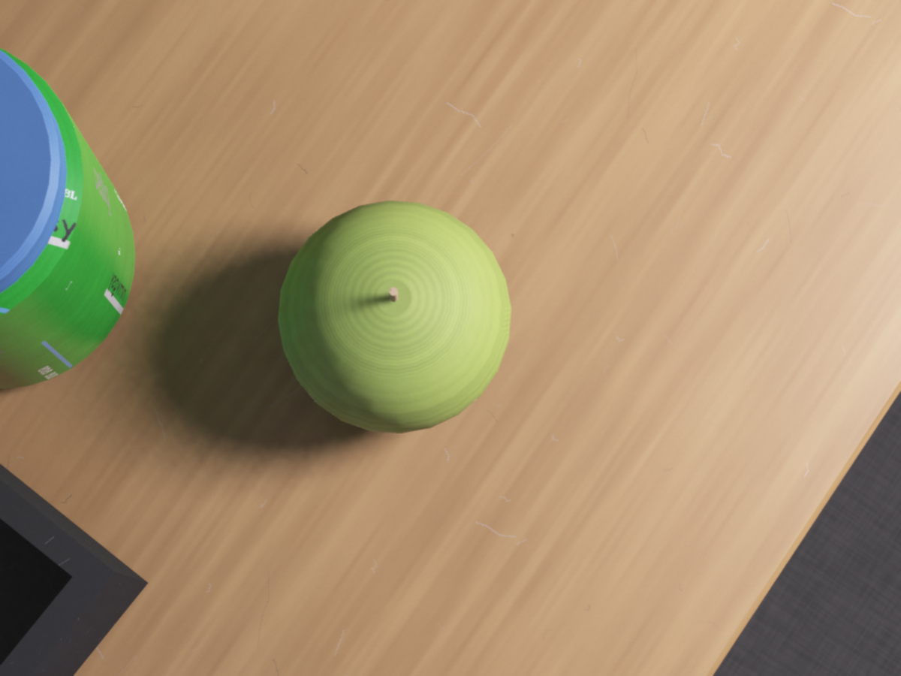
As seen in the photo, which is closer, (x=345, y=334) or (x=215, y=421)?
(x=345, y=334)

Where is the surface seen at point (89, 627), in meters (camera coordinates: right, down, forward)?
(-0.107, 0.086, 0.615)

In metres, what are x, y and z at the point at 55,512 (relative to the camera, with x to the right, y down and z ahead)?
(-0.122, 0.054, 0.637)

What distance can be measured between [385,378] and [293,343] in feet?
0.106

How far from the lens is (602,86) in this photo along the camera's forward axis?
687 millimetres

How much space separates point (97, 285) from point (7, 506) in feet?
0.238

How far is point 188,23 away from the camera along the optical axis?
688 millimetres

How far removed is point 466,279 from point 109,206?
10.9cm

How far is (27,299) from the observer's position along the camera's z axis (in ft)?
1.840

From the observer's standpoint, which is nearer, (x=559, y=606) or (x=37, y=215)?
(x=37, y=215)

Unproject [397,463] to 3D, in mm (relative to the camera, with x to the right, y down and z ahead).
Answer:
(-17, 40, 666)

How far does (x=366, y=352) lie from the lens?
1.995 ft

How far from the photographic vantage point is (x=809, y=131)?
0.686 m

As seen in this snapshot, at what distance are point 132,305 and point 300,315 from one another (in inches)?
3.17

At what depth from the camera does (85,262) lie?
590 millimetres

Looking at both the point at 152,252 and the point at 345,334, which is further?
the point at 152,252

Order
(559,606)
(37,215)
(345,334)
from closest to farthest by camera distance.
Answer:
(37,215) < (345,334) < (559,606)

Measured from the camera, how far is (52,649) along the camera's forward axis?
58.3cm

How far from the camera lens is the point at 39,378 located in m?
0.655

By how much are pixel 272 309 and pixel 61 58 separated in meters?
0.110

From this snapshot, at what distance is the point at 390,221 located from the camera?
2.031 ft

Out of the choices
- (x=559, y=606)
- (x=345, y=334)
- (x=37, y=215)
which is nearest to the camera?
(x=37, y=215)

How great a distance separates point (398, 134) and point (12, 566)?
0.187 metres
